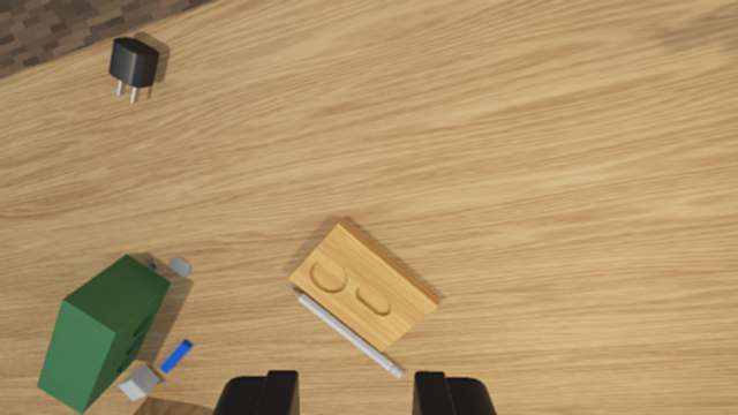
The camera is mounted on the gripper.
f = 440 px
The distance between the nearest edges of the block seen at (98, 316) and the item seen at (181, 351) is 31 millimetres.
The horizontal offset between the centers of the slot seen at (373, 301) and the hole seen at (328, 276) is 45 millimetres.
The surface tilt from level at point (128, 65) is 3 degrees.
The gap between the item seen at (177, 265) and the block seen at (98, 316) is 16 millimetres.
